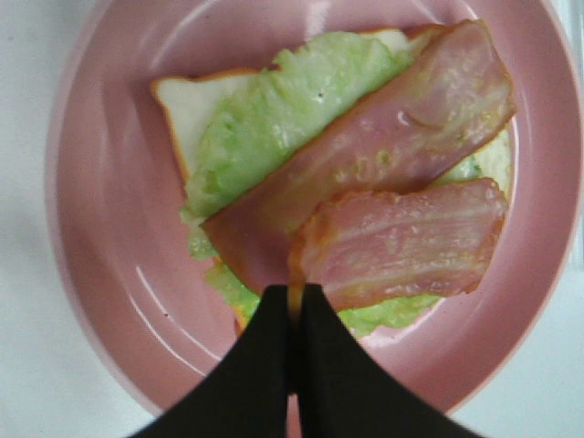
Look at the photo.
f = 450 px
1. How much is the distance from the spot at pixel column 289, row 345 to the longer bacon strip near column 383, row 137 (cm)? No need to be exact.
9
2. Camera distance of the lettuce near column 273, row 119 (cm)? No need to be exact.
15
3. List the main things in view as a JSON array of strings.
["plate", "bread", "lettuce", "bacon", "gripper", "table surface"]
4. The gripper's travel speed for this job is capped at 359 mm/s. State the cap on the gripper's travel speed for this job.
359 mm/s
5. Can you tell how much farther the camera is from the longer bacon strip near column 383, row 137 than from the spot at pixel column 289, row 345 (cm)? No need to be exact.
6
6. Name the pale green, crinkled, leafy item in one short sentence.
It is lettuce.
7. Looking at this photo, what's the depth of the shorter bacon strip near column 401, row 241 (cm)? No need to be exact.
16
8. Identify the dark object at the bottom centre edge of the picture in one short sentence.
It is the gripper holding the camera's view, seen as a dark silhouette.
